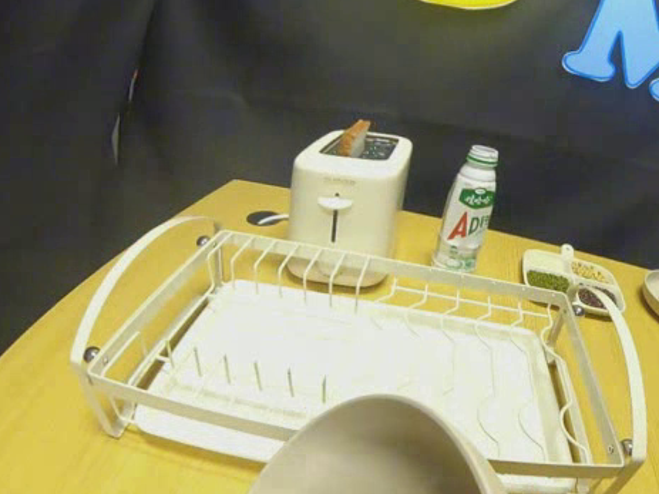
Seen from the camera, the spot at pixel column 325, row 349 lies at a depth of 17.6 in.
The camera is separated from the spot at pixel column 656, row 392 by 15.7 in.
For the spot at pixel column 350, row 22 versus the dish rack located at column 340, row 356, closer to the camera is the dish rack located at column 340, row 356.
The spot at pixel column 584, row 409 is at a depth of 15.1 in.
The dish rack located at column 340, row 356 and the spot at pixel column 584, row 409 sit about 9.9 in from each other.
